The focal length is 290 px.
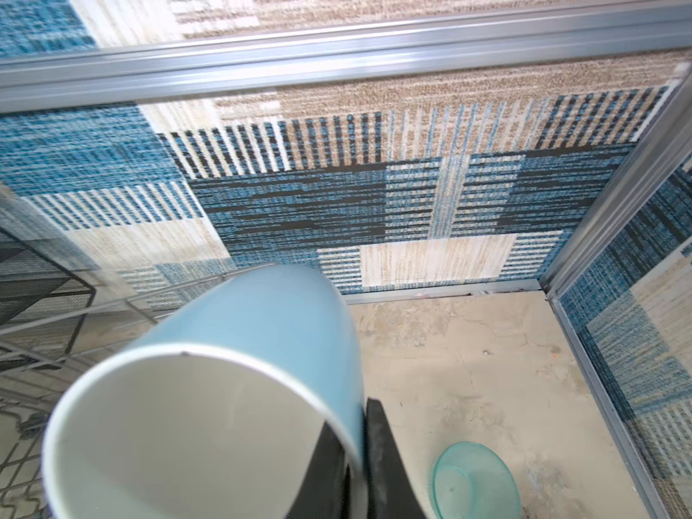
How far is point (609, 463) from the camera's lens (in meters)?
0.365

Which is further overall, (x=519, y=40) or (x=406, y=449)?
(x=406, y=449)

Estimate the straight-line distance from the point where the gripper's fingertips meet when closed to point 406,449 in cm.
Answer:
36.5

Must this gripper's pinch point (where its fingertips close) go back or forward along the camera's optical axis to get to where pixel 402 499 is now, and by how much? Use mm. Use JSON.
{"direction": "back", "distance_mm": 36}

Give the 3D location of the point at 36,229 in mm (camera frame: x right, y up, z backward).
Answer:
(-437, 40, -425)

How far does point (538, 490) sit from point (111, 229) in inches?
25.98

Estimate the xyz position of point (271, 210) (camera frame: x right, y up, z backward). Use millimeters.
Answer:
(-104, 65, -413)

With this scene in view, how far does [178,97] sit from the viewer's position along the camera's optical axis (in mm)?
295

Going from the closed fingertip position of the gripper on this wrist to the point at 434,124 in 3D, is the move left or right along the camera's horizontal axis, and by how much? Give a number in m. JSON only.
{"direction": "right", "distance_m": 0.097}

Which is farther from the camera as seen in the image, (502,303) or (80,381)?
(502,303)

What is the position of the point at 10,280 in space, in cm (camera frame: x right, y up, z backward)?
(-49.7, -2.8, -44.8)

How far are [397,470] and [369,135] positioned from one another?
319 millimetres

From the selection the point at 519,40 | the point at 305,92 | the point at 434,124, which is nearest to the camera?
the point at 519,40

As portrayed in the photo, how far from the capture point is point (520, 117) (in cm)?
31.5

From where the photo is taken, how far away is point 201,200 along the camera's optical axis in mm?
398

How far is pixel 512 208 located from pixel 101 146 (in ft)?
1.726

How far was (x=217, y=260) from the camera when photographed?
489mm

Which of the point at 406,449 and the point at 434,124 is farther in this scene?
the point at 406,449

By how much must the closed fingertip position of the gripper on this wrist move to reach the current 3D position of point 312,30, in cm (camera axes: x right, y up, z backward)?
(-2.9, 22.4, -14.2)

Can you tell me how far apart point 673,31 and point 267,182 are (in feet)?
1.330

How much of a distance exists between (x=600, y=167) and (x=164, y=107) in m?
0.519

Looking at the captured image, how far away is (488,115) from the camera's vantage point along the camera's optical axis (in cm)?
31.4

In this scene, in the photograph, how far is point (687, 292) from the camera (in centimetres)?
32.2

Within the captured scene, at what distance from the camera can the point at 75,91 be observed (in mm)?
249

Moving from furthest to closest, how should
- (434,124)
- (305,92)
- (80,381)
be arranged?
(434,124)
(305,92)
(80,381)

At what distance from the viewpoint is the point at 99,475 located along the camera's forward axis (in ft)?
0.292

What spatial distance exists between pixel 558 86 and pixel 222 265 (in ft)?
1.660
